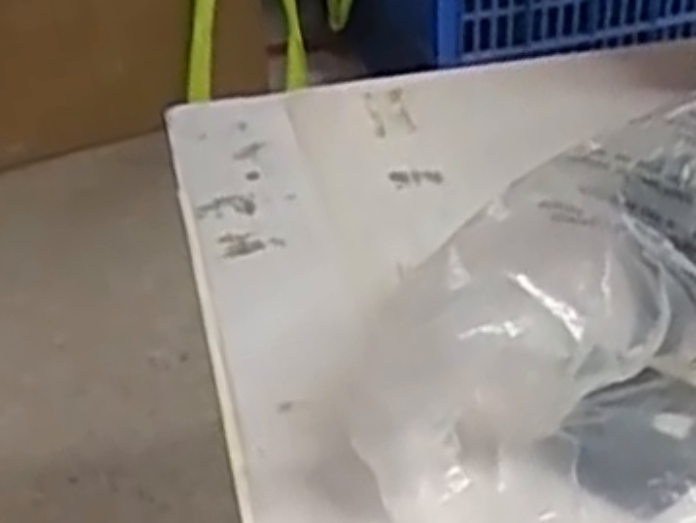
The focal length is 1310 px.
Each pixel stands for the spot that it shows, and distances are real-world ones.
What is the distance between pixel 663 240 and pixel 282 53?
7.050 ft

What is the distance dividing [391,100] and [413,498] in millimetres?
380

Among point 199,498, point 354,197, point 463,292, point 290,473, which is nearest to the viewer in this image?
point 463,292

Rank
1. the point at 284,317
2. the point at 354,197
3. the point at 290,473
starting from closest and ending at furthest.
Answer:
the point at 290,473 → the point at 284,317 → the point at 354,197

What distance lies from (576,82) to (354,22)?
172.5cm

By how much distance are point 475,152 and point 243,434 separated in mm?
279

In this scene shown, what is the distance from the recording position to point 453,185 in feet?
2.574

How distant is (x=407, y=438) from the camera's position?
1.751 ft

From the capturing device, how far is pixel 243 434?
0.597 m

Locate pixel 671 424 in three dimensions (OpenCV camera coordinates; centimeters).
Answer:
(14.9, 7.5, 59.1)

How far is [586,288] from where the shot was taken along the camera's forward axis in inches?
20.73

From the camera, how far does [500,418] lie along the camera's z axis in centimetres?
55.7

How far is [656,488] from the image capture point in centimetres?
54.5

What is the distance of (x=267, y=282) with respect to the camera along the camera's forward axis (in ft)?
2.314

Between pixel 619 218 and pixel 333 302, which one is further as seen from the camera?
pixel 333 302

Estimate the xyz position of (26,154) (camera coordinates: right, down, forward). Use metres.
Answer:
(-0.651, -0.216, 2.719)

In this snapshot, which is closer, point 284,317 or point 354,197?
point 284,317

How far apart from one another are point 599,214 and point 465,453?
11.9 cm

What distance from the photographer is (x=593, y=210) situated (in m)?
0.545

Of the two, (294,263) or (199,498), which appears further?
(199,498)

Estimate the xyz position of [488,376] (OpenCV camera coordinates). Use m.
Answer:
(0.058, 0.047, 0.531)

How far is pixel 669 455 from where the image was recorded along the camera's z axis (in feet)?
1.848

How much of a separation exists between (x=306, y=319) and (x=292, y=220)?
3.88 inches
